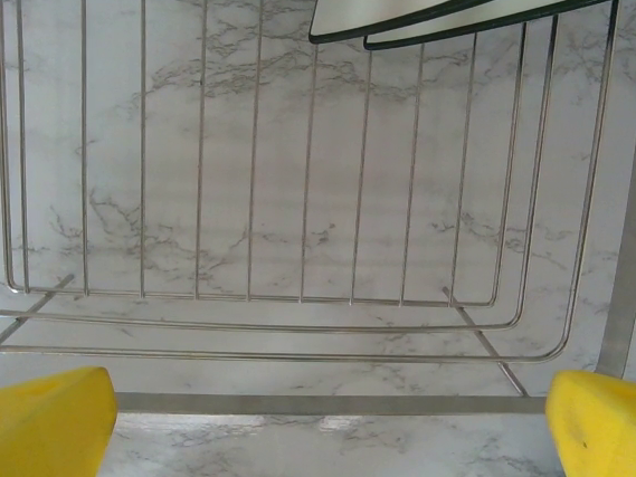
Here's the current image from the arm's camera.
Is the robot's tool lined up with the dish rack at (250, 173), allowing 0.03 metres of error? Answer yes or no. No
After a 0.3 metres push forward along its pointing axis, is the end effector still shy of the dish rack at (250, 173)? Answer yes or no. No
